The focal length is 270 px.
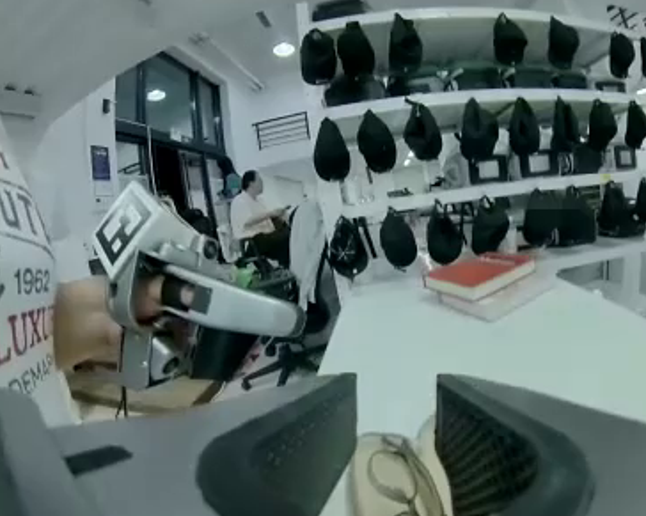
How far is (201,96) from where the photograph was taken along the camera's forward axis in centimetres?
541.9

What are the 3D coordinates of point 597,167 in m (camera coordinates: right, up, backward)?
(1.449, 0.481, -0.900)

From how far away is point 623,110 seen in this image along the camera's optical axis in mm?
748

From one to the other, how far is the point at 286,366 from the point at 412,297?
1.45 metres

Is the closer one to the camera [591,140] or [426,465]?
[426,465]

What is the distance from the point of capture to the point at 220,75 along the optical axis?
5570 millimetres

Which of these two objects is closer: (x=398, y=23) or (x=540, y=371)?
(x=540, y=371)

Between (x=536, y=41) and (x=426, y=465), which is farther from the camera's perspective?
(x=536, y=41)

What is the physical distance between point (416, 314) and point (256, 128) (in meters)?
7.18

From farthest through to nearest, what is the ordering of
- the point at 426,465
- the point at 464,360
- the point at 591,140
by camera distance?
the point at 591,140 → the point at 464,360 → the point at 426,465

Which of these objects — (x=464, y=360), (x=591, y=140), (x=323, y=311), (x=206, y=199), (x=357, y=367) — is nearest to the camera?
(x=464, y=360)

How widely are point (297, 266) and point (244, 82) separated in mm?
6533

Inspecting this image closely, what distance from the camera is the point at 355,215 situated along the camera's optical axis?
1.11 meters

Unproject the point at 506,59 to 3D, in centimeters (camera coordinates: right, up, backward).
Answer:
(75.3, 88.5, -79.6)

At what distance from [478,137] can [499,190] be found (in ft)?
0.85

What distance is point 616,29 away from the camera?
0.55 meters

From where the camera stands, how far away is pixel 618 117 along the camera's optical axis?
2.676ft

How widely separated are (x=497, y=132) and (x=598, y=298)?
770 millimetres

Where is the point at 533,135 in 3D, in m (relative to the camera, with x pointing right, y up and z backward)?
(0.847, 0.513, -0.808)

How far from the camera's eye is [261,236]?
7.854 feet

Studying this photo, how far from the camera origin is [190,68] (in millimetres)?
4954

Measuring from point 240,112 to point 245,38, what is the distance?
1.91 metres

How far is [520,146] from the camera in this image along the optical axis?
0.85 metres
